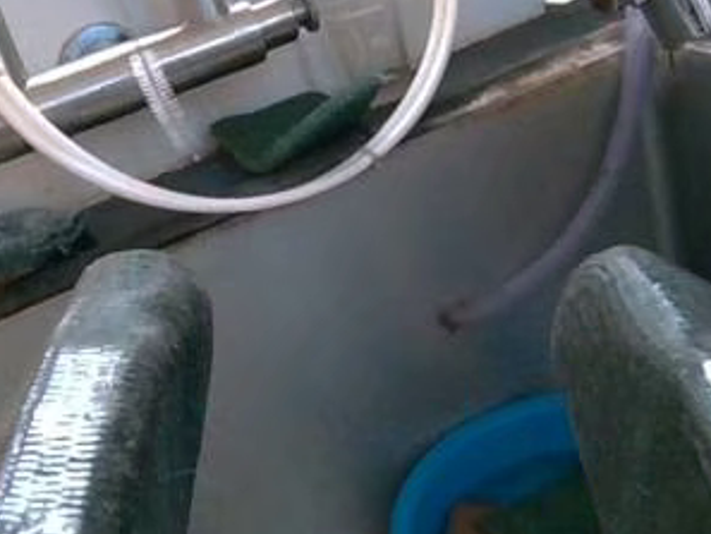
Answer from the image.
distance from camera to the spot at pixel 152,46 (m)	0.410
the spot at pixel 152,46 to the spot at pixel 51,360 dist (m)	0.360
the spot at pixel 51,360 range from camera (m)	0.071
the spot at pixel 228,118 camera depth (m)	0.469
